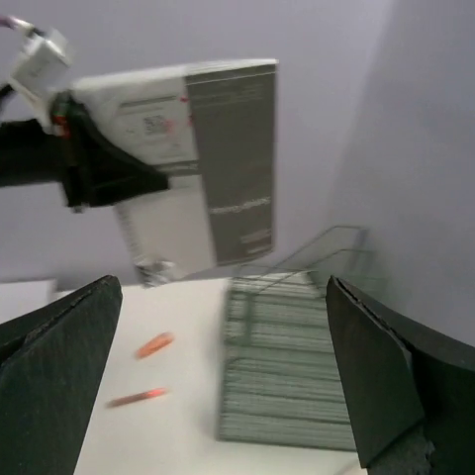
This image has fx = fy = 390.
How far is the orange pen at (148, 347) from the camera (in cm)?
84.3
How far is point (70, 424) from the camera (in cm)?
10.7
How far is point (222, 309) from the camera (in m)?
0.974
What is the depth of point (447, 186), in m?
0.678
